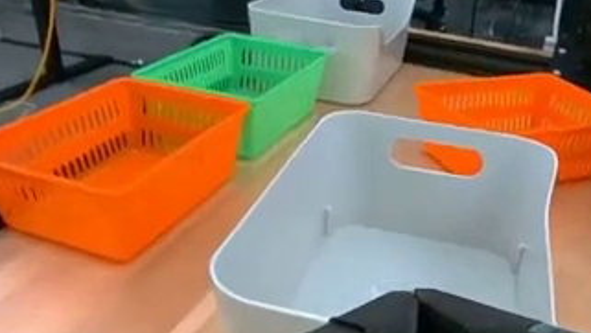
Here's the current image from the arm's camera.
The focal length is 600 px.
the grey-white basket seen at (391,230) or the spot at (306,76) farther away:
spot at (306,76)
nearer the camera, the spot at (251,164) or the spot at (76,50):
spot at (251,164)
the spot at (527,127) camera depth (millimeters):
560
